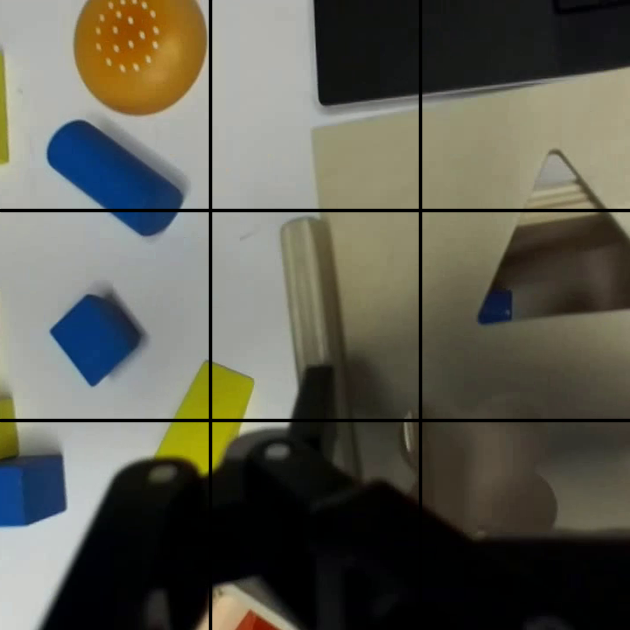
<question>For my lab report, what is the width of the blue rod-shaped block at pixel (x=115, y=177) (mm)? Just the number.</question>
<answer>29</answer>
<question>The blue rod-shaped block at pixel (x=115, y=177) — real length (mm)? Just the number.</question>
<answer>68</answer>
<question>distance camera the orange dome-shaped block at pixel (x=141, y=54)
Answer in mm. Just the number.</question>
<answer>313</answer>
